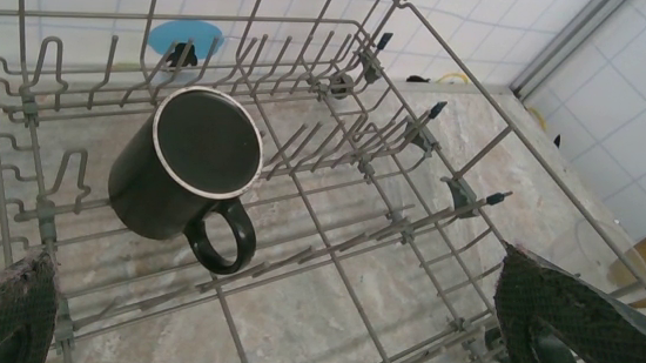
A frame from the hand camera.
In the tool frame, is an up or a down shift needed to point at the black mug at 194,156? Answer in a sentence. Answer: The gripper should go down.
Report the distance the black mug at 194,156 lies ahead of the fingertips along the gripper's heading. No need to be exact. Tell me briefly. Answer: Still 7 inches.
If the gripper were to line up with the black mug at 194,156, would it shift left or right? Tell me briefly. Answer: Left, judging by the image.
